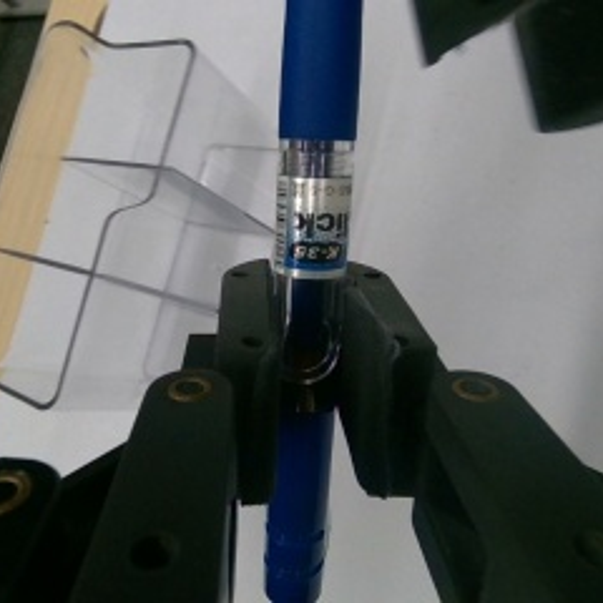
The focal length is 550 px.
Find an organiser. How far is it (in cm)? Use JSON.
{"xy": [159, 219], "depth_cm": 18.3}
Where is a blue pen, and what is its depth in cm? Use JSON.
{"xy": [320, 41], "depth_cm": 8.2}
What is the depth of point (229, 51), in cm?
29.0
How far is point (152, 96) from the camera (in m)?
0.220
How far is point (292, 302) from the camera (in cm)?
9.4
